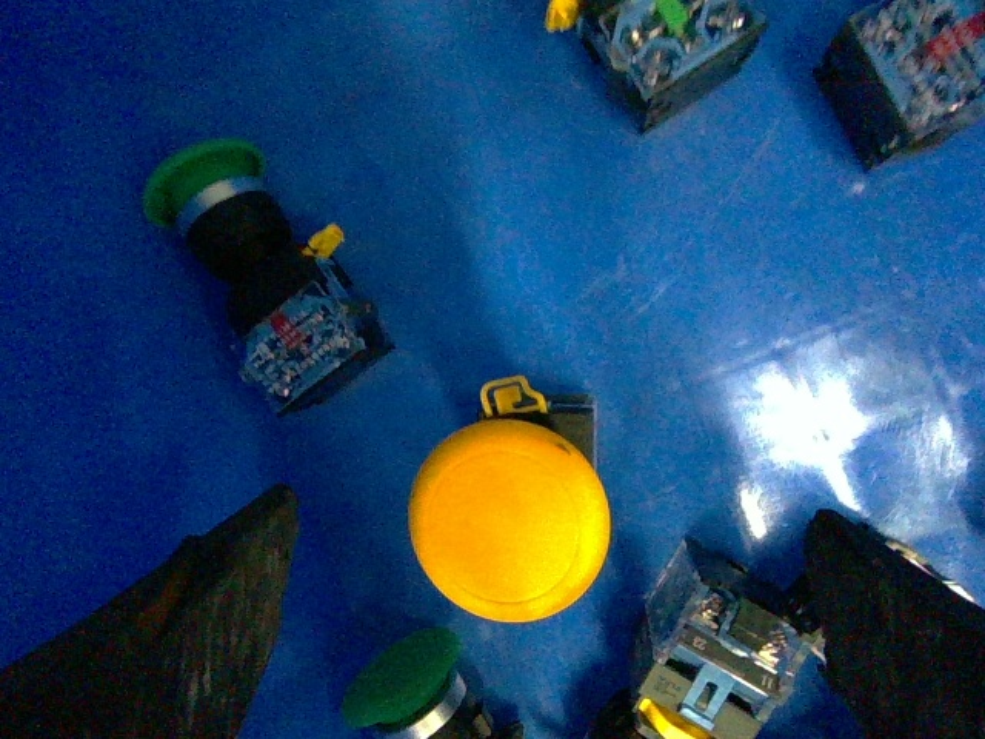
Question: At a constant speed, which of the yellow button at (510, 519) or the green button at (404, 675) would the camera reach later if heading straight for it?
Answer: the green button

Question: Would the green button at (404, 675) take up more of the picture if it were relocated to the yellow button at (510, 519)'s position?
Answer: yes

Question: Ranked by vertical place in the image, with rank 1 nearest the top edge, which of the green button at (404, 675) or the yellow button at (510, 519) has the higher-numbered rank?
Answer: the green button

